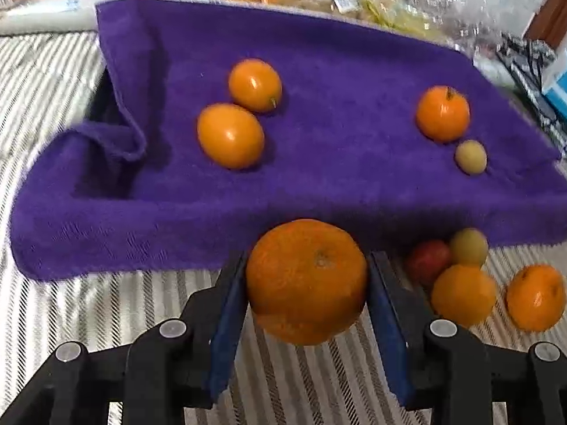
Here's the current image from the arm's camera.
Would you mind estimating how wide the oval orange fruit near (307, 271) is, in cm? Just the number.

3.6

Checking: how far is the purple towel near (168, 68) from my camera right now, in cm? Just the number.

24.1

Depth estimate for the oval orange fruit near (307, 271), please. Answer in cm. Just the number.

10.0

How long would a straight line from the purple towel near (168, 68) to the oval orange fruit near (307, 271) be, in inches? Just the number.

8.0

